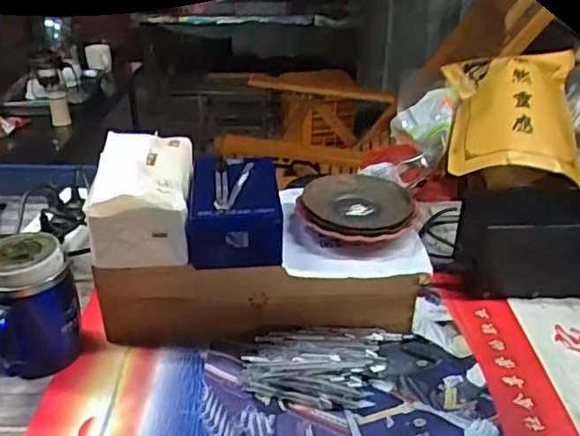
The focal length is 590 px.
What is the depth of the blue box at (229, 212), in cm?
63.8
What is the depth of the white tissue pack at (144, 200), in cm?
63.9
